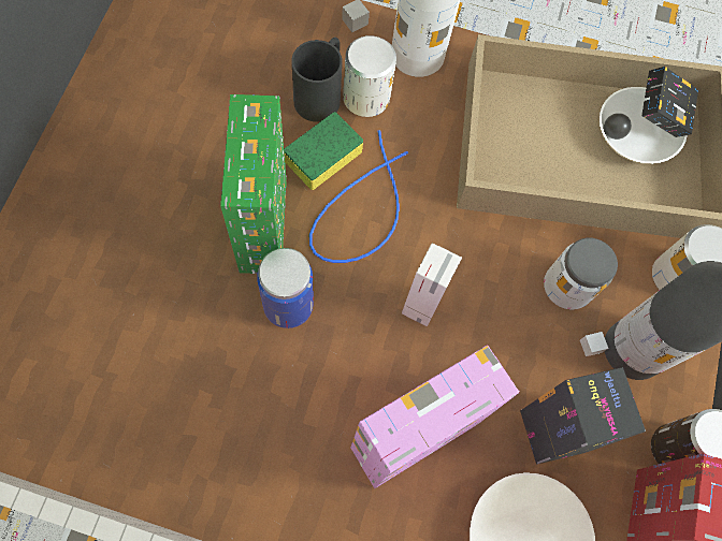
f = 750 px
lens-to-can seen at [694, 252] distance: 99.9 cm
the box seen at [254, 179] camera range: 87.2 cm
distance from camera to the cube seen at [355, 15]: 119.9 cm
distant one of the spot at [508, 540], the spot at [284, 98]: The spot at [284, 98]
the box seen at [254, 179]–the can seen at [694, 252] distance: 58.5 cm
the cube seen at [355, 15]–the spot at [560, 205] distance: 44.9 cm
